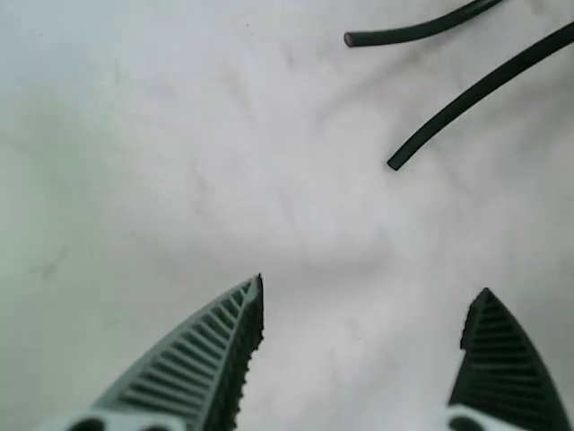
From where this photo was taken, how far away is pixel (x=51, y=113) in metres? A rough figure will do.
0.17
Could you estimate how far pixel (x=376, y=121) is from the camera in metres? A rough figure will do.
0.15
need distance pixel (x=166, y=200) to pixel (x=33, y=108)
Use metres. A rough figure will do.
0.07
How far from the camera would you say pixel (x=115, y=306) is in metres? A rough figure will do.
0.17
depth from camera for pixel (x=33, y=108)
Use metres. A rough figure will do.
0.17
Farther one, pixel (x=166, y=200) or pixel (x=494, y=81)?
pixel (x=166, y=200)
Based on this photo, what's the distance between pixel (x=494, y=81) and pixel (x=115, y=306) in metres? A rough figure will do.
0.17
